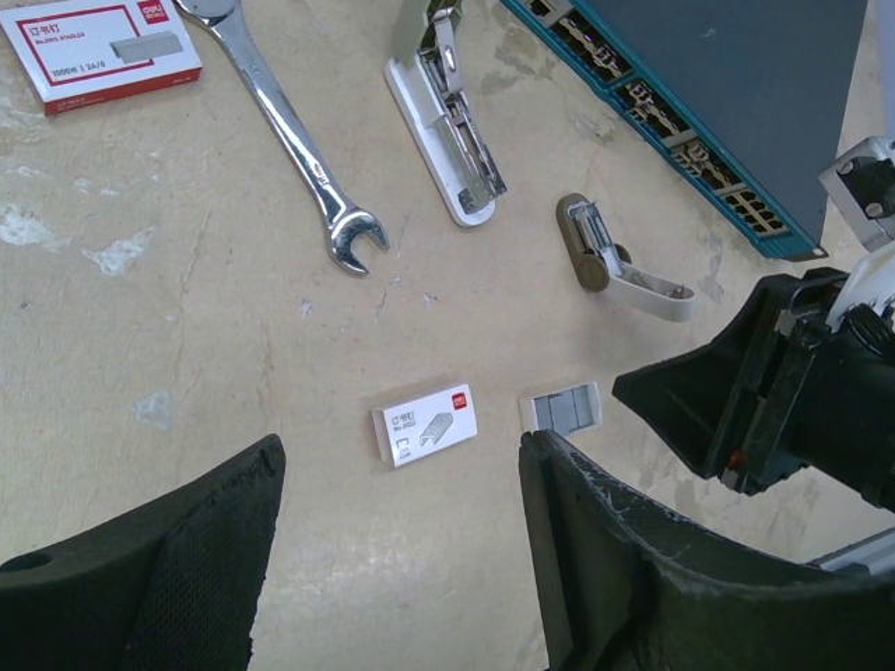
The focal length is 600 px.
**Question:** width of the small white staple box near (428, 422), in m?
**Answer:** The small white staple box near (428, 422): about 0.030 meters.

**Question:** Which sits further from the lens, the red-and-white box near (102, 49) or the chrome wrench?
**Answer:** My answer is the chrome wrench.

